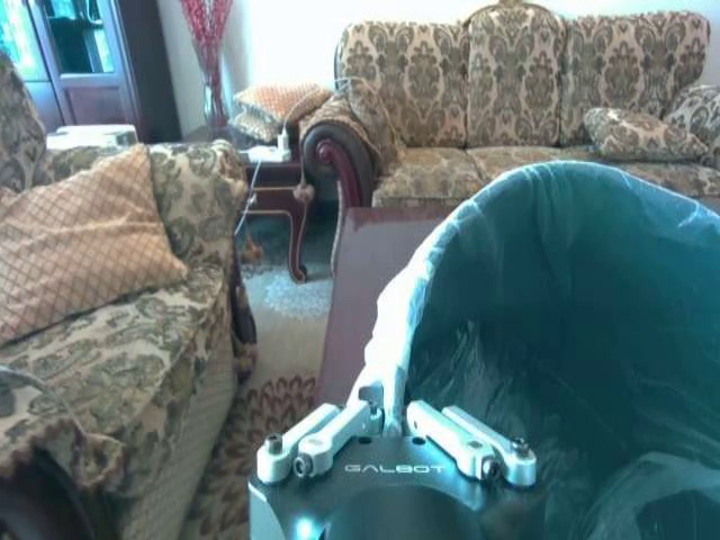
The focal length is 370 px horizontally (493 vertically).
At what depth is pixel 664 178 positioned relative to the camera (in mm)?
1596

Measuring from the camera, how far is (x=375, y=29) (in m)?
2.040

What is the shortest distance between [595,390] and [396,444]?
17.7 cm

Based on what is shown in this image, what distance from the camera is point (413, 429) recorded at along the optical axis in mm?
146

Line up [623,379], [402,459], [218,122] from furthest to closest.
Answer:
[218,122] > [623,379] > [402,459]

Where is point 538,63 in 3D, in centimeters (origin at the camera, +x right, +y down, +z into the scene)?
(96.6, -87.2, 201.7)

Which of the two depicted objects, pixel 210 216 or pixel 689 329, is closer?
pixel 689 329

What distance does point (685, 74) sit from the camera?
1975 millimetres

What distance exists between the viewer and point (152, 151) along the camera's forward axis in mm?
1198

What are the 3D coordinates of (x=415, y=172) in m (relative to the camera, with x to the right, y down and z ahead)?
(0.239, -0.353, 1.714)

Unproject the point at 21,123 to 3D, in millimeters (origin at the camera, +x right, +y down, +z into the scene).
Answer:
(-1087, -355, 1150)

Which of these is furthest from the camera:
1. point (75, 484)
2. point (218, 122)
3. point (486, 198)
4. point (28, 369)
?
point (218, 122)

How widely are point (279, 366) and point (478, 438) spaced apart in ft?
4.718

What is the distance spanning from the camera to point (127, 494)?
28.40 inches

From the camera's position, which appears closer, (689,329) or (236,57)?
(689,329)

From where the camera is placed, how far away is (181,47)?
93.65 inches

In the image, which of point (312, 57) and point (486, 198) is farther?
point (312, 57)

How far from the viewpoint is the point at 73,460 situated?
572 millimetres

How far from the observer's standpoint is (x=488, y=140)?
209.8cm

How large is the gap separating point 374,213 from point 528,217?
1045 mm

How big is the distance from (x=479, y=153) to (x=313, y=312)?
3.630 feet

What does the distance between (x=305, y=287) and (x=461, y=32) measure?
138.5cm

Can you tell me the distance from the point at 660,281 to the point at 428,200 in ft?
4.690
